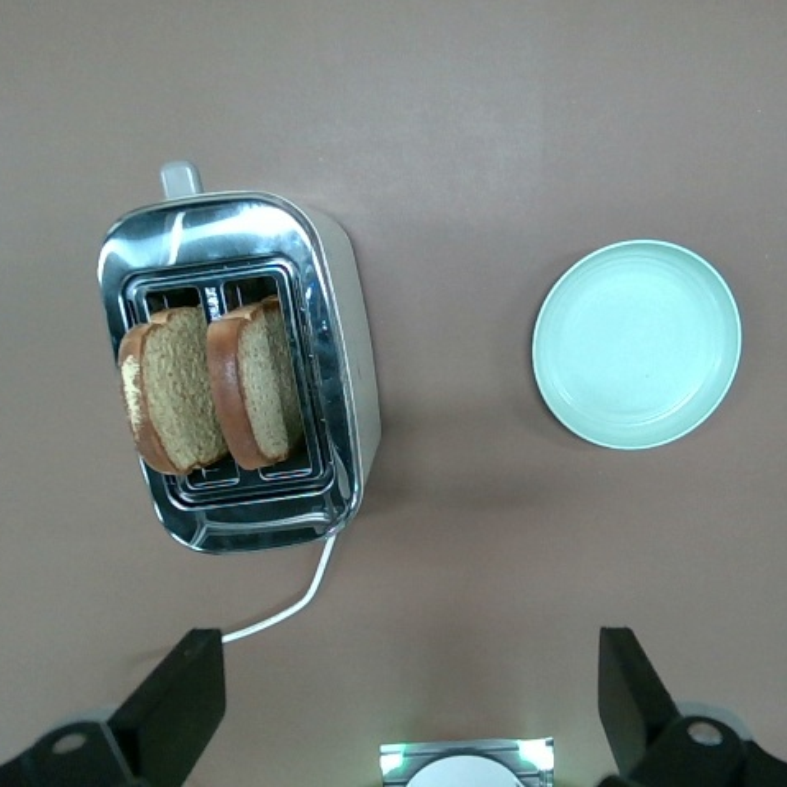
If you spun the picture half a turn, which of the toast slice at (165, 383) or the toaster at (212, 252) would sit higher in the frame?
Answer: the toast slice
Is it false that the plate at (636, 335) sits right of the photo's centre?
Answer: no
